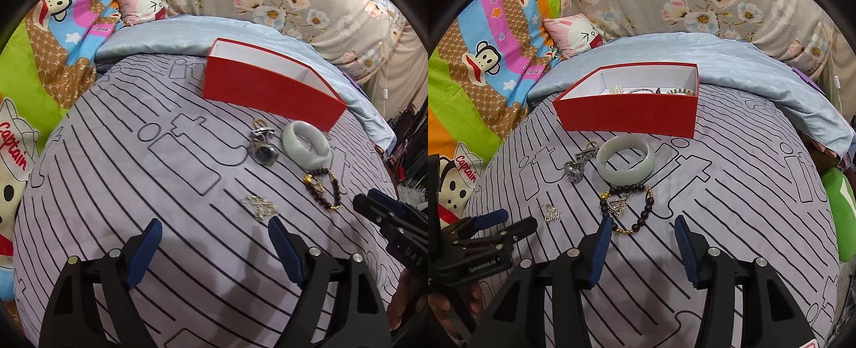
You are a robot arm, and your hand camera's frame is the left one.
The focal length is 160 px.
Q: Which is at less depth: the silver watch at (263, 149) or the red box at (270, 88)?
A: It looks like the silver watch is nearer.
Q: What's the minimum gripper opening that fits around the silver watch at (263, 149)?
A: About 0.027m across.
